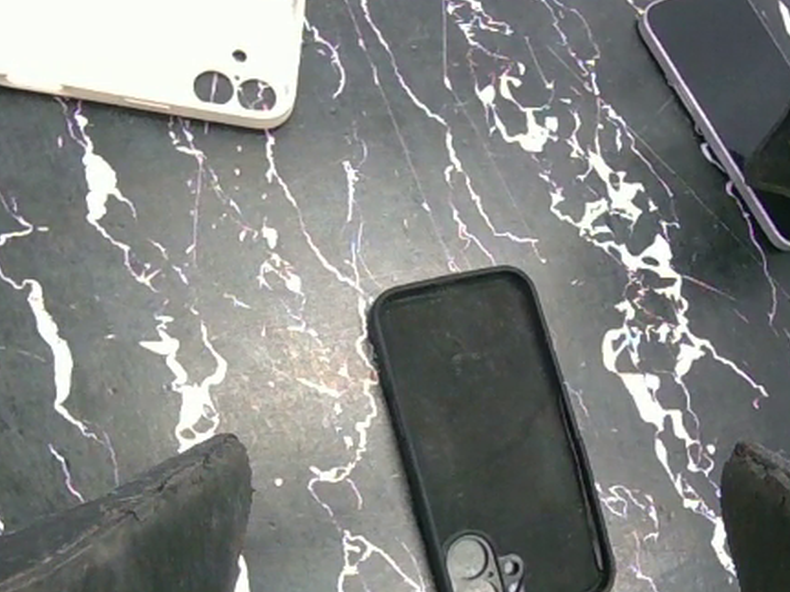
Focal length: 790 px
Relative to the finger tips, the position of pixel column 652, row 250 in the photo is higher.
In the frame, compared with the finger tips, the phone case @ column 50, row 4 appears higher.
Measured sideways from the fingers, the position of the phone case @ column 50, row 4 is 17.6 centimeters left.
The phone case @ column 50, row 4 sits 31.4 centimeters from the camera.
